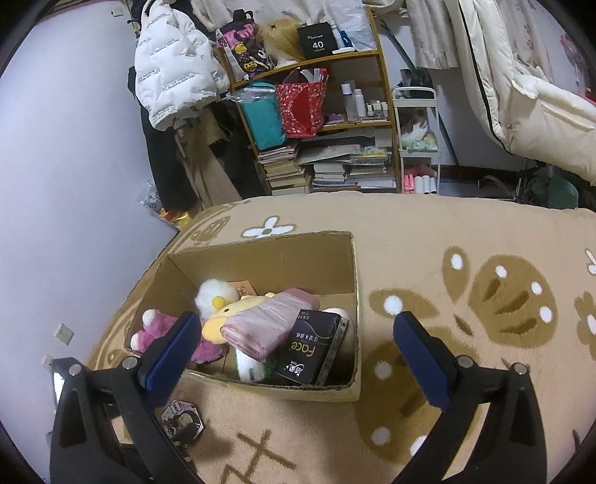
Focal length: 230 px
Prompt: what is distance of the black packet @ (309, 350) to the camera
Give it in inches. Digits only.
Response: 6.7

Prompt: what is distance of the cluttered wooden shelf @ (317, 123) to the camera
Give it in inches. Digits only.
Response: 34.4

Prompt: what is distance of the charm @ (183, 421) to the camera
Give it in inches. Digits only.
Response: 8.2

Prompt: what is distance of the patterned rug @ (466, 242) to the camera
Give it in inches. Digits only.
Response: 11.6

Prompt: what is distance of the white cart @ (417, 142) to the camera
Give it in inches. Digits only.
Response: 32.5

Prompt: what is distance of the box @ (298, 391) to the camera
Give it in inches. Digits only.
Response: 5.4

